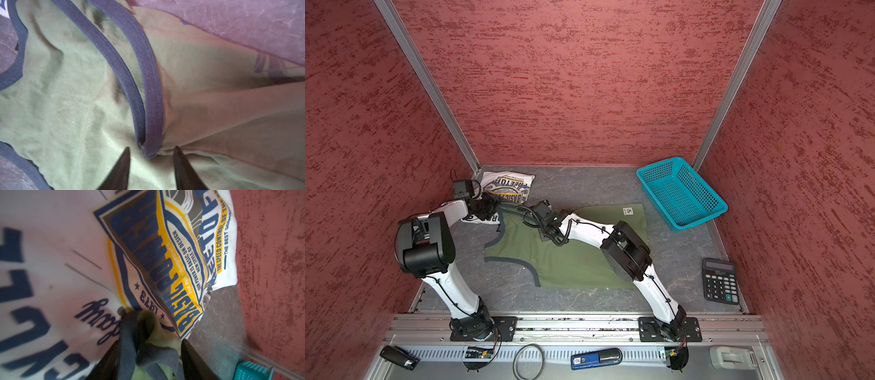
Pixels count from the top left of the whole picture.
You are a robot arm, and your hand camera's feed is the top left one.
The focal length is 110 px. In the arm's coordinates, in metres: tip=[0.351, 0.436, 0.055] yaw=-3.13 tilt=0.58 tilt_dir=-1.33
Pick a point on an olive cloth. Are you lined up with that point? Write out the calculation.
Olive cloth: at (66, 98)
Spot straight below the gripper: (153, 140)
Offset right in the picture ≈ -0.108 m
Offset up in the picture ≈ 0.047 m
Picture right, in the arm's axes = (cos(yaw), sin(yaw)) = (cos(-3.13), sin(-3.13)) = (-1.000, -0.012)
Picture up, in the arm's axes = (-sin(yaw), cos(yaw)) = (0.012, -1.000)
Move = offset right × picture right + offset up × picture up = -0.108 × (-1.000, -0.012) + 0.047 × (0.012, -1.000) = (0.109, -0.046) m
Target = tip + move = (0.351, 0.436) + (0.109, -0.046) = (0.460, 0.390) m
Length of the move = √(0.109² + (-0.046)²) = 0.118 m
Lined up (within 0.02 m)? 0.118 ≥ 0.02, so no
